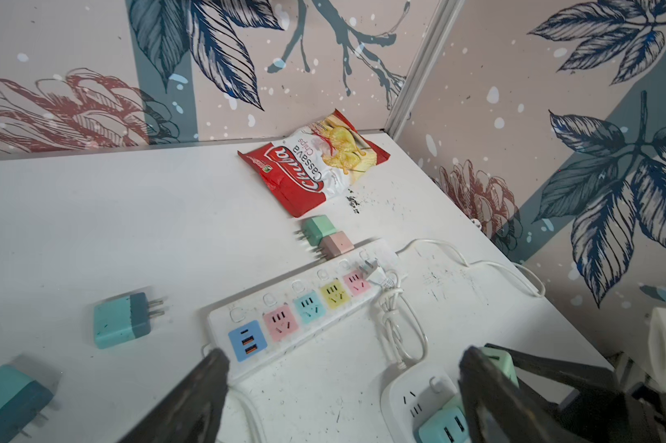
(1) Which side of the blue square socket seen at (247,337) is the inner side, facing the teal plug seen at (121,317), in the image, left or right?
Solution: Left.
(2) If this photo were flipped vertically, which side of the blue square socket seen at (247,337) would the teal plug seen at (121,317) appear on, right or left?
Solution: Left.
